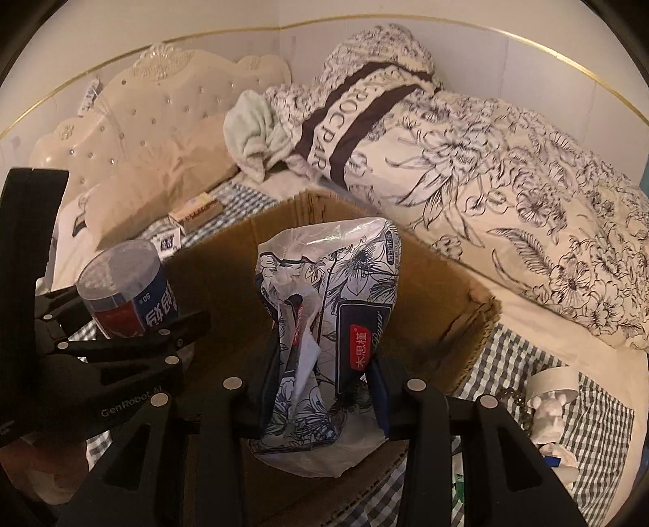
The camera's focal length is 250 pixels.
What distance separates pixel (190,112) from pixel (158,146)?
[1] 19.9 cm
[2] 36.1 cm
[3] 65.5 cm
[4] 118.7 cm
3
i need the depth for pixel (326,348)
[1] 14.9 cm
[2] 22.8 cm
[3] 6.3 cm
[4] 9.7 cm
4
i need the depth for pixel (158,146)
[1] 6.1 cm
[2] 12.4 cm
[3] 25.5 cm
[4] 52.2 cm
4
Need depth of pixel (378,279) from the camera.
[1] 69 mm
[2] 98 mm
2
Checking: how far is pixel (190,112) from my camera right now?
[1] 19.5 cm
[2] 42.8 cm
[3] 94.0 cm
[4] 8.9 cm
3
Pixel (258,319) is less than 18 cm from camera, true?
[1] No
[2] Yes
1
